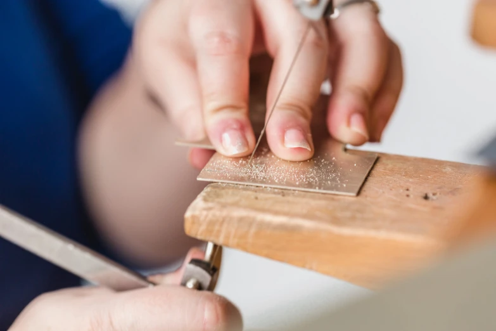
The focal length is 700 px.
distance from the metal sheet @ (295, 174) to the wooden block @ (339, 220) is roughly 34mm
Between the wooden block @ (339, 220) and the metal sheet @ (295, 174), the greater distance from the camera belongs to the metal sheet.
